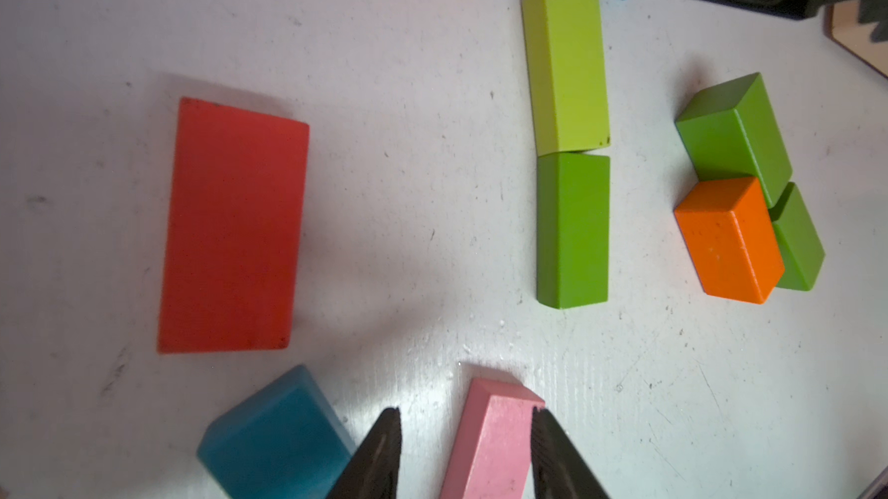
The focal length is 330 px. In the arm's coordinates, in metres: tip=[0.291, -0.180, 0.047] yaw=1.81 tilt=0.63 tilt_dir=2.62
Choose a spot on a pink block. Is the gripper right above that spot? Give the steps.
Pink block: at (489, 465)
Where the gripper would land: (420, 378)
Gap right in the image ≈ 0.022 m
Gap up in the image ≈ -0.030 m
Image right, in the arm's axes = (cos(yaw), sin(yaw)) = (cos(1.81), sin(1.81)) = (-0.237, 0.972)
Image up, in the arm's axes = (-sin(yaw), cos(yaw)) = (-0.972, -0.237)
Move = gap right × image right + gap up × image up = 0.022 × (-0.237, 0.972) + (-0.030) × (-0.972, -0.237) = (0.024, 0.028) m
New position = tip + move = (0.291, -0.180) + (0.024, 0.028) = (0.315, -0.152) m
Distance to move = √(0.024² + 0.028²) = 0.037 m
Lined up (within 0.02 m)? 0.037 ≥ 0.02, so no
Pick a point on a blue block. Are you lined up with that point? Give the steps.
Blue block: at (278, 448)
Where the gripper would land: (420, 378)
Gap right in the image ≈ -0.048 m
Gap up in the image ≈ -0.007 m
Image right, in the arm's axes = (cos(yaw), sin(yaw)) = (cos(1.81), sin(1.81)) = (-0.237, 0.972)
Image up, in the arm's axes = (-sin(yaw), cos(yaw)) = (-0.972, -0.237)
Move = gap right × image right + gap up × image up = -0.048 × (-0.237, 0.972) + (-0.007) × (-0.972, -0.237) = (0.018, -0.045) m
New position = tip + move = (0.291, -0.180) + (0.018, -0.045) = (0.309, -0.225) m
Distance to move = √(0.018² + (-0.045)²) = 0.048 m
Lined up (within 0.02 m)? 0.048 ≥ 0.02, so no
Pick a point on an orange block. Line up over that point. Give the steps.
Orange block: at (724, 221)
Where the gripper would land: (420, 378)
Gap right in the image ≈ 0.150 m
Gap up in the image ≈ 0.056 m
Image right, in the arm's axes = (cos(yaw), sin(yaw)) = (cos(1.81), sin(1.81)) = (-0.237, 0.972)
Image up, in the arm's axes = (-sin(yaw), cos(yaw)) = (-0.972, -0.237)
Move = gap right × image right + gap up × image up = 0.150 × (-0.237, 0.972) + 0.056 × (-0.972, -0.237) = (-0.090, 0.133) m
New position = tip + move = (0.291, -0.180) + (-0.090, 0.133) = (0.201, -0.047) m
Distance to move = √((-0.090)² + 0.133²) = 0.161 m
Lined up already (within 0.02 m)? 0.161 ≥ 0.02, so no
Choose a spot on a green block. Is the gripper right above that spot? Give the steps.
Green block: at (727, 126)
Where the gripper would land: (420, 378)
Gap right in the image ≈ 0.151 m
Gap up in the image ≈ 0.100 m
Image right, in the arm's axes = (cos(yaw), sin(yaw)) = (cos(1.81), sin(1.81)) = (-0.237, 0.972)
Image up, in the arm's axes = (-sin(yaw), cos(yaw)) = (-0.972, -0.237)
Move = gap right × image right + gap up × image up = 0.151 × (-0.237, 0.972) + 0.100 × (-0.972, -0.237) = (-0.133, 0.123) m
New position = tip + move = (0.291, -0.180) + (-0.133, 0.123) = (0.158, -0.057) m
Distance to move = √((-0.133)² + 0.123²) = 0.181 m
Lined up (within 0.02 m)? 0.181 ≥ 0.02, so no
